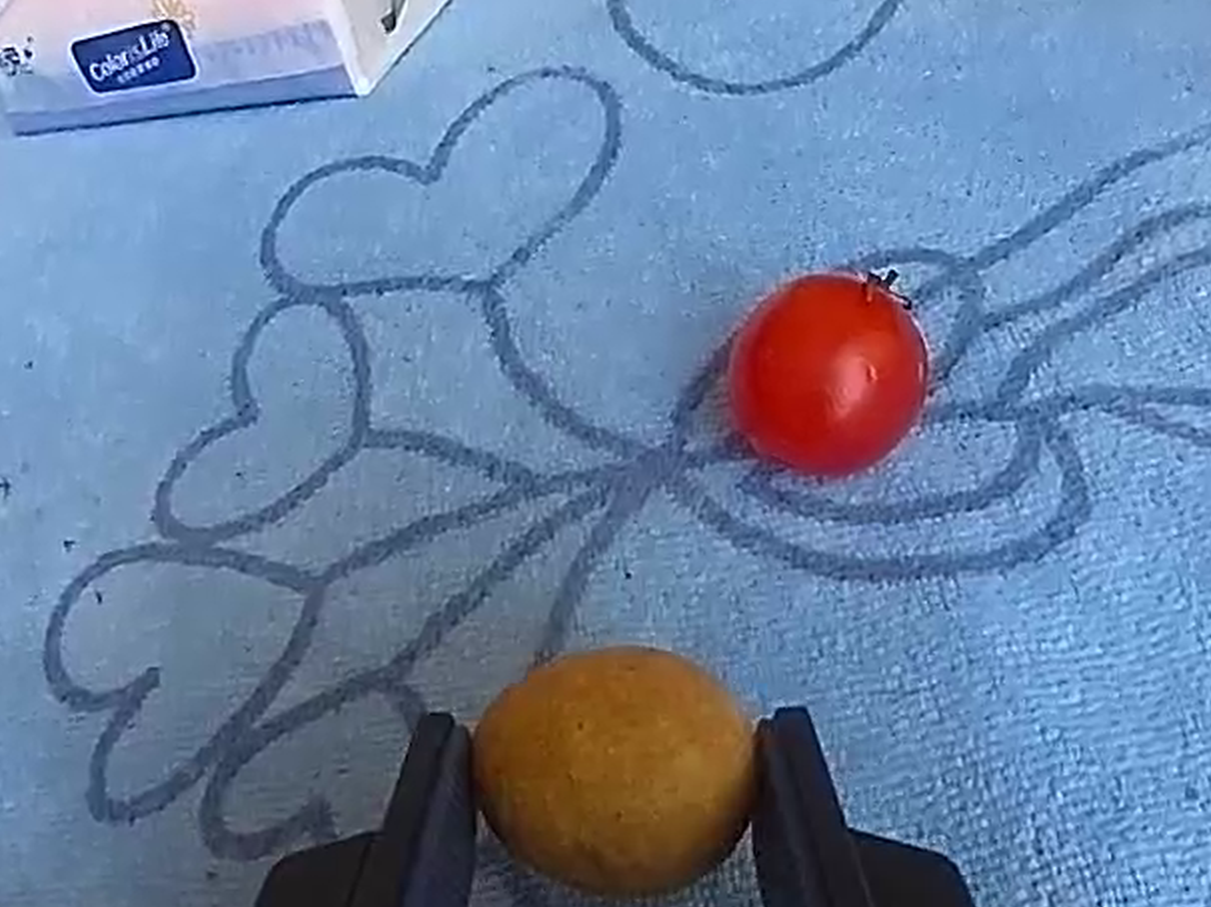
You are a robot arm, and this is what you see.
Shove the red tomato at x=828, y=374 toward the brown-yellow round fruit at x=618, y=772: does it go right or left in this picture?
Left

Going sideways from the left border of the picture to the red tomato at x=828, y=374, would the path cross the brown-yellow round fruit at x=618, y=772's horizontal position?
Yes

